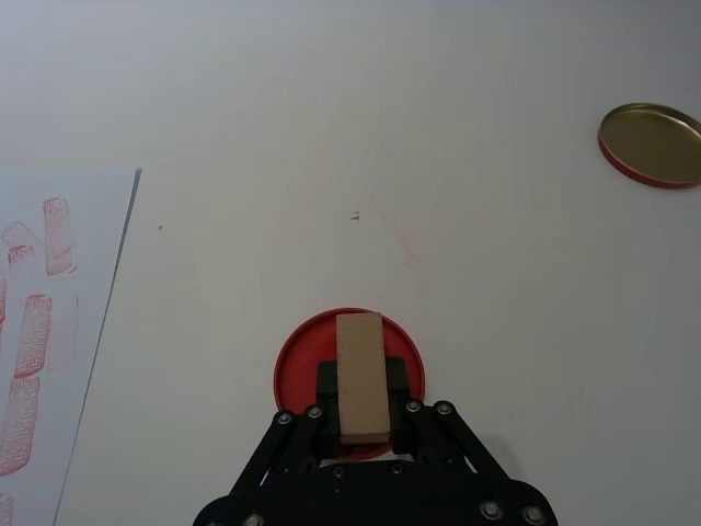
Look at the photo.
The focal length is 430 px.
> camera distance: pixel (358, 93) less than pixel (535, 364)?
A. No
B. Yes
A
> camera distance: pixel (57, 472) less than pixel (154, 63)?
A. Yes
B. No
A
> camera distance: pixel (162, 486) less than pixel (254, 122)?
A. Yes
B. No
A
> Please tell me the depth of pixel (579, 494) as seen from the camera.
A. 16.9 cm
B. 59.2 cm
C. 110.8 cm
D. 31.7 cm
A
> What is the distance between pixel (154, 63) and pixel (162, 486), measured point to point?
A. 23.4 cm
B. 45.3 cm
A
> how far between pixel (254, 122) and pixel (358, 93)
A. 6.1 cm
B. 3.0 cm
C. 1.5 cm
A
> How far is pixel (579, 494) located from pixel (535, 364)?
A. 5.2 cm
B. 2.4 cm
A
